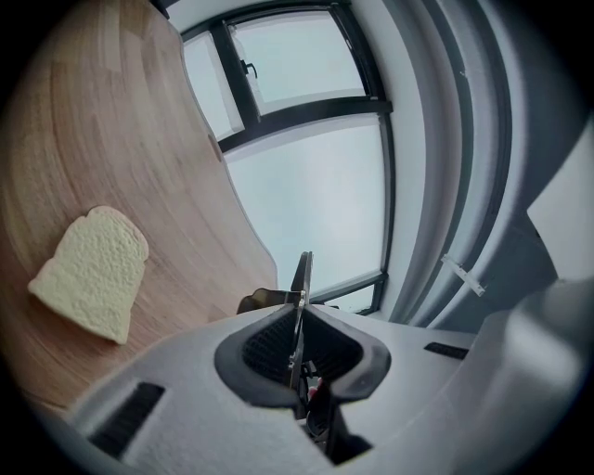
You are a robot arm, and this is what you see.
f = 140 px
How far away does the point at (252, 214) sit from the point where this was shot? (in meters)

Approx. 1.000 m.

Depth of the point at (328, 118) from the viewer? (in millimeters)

Approx. 653 mm.

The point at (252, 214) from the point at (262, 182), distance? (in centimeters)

Approx. 24.9 cm.

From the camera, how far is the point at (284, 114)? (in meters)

Approx. 0.624 m.

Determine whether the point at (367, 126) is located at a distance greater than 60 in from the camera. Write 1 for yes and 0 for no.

0

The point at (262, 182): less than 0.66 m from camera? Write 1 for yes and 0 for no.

0

